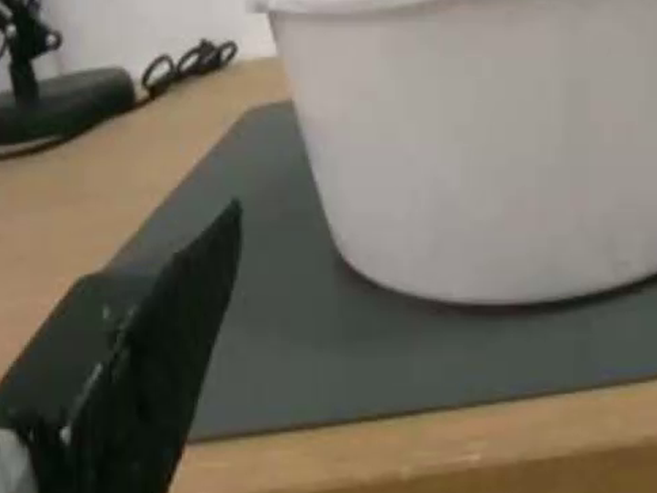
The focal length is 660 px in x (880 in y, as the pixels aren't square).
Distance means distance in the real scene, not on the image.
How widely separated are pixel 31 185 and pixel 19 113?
0.15 meters

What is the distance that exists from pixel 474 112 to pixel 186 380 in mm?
130

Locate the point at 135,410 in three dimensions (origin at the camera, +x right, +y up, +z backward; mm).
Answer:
(-26, -17, -97)

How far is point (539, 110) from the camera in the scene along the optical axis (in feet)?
0.67

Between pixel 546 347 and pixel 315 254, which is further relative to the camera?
pixel 315 254

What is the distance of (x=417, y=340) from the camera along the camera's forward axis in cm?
24.8

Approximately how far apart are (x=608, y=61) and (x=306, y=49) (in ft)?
0.34

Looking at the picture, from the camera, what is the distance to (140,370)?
0.322 ft

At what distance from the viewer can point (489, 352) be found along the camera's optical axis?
9.11 inches

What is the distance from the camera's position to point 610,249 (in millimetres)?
227

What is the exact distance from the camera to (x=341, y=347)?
0.843 feet

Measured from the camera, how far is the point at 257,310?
0.29m

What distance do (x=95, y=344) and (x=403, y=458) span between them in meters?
0.13

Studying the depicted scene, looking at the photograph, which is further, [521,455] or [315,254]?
[315,254]

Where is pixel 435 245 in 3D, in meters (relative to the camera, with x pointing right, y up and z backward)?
(0.039, 0.000, -0.238)

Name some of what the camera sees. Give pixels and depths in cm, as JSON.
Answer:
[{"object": "white round bowl", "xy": [532, 91], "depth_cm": 20.2}, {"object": "black desk lamp", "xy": [27, 35], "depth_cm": 68.4}]

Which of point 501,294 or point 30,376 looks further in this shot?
point 501,294

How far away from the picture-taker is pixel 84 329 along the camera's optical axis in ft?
0.32
